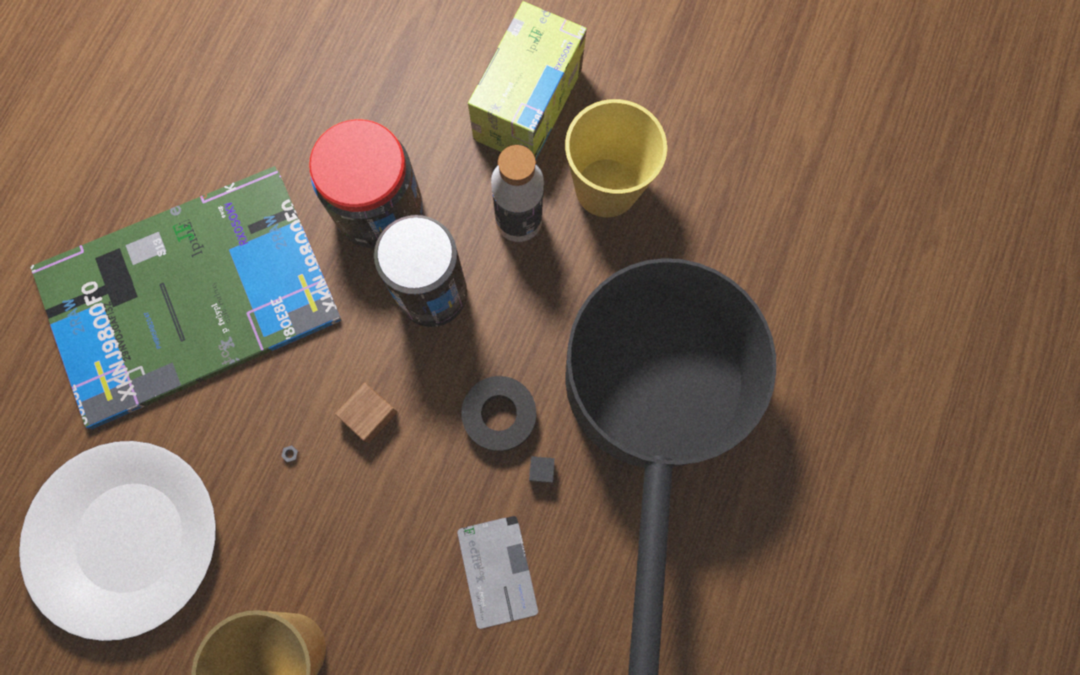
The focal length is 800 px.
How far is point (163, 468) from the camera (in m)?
0.71
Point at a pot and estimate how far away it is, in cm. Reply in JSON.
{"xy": [666, 394], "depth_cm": 73.7}
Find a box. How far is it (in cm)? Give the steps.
Position in the image: (527, 80)
Opposite edges: (493, 147), (559, 17)
Apparent size = √((559 - 493)² + (147 - 17)²) = 146 px
Real size ≈ 13.3 cm
Depth = focal length · real size / apparent size = 800 · 13.3 / 146 = 72.9 cm
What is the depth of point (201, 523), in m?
0.69
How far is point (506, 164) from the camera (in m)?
0.65
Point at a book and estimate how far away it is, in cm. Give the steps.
Position in the image: (183, 296)
Opposite edges: (59, 348), (309, 243)
Apparent size = √((309 - 59)² + (348 - 243)²) = 271 px
Real size ≈ 24.3 cm
Depth = focal length · real size / apparent size = 800 · 24.3 / 271 = 71.7 cm
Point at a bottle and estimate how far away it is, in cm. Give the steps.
Position in the image: (517, 194)
Opposite edges: (492, 193), (542, 193)
Apparent size = 542 - 492 = 50 px
Real size ≈ 4.3 cm
Depth = focal length · real size / apparent size = 800 · 4.3 / 50 = 68.8 cm
